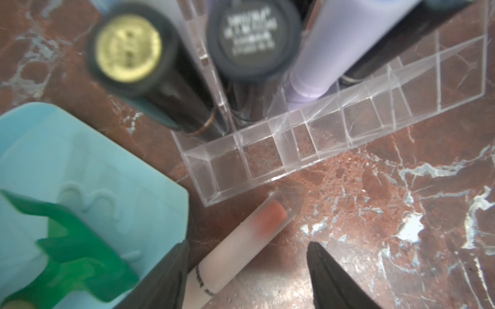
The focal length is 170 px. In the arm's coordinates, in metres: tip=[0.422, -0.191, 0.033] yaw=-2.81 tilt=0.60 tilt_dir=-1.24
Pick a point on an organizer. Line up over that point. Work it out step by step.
Organizer: pixel (432, 79)
Spot straight below the gripper: (246, 248)
Error right in the picture ~ 0.134 m
Error up in the picture ~ 0.102 m
Picture right, in the arm's axes = (cos(yaw), sin(yaw)) = (cos(-2.81), sin(-2.81)) = (-0.946, -0.326)
Picture up, in the arm's axes = (-sin(yaw), cos(yaw)) = (0.326, -0.946)
Move = error right * picture right + error up * picture up = 0.134 * (-0.946, -0.326) + 0.102 * (0.326, -0.946) = (-0.094, -0.140) m
Goal = tip + move = (0.422, -0.191) + (-0.094, -0.140) = (0.328, -0.331) m
Distance to move = sqrt((-0.094)**2 + (-0.140)**2) = 0.169 m
Lined up to begin with (within 0.02 m)? 0.169 >= 0.02, so no
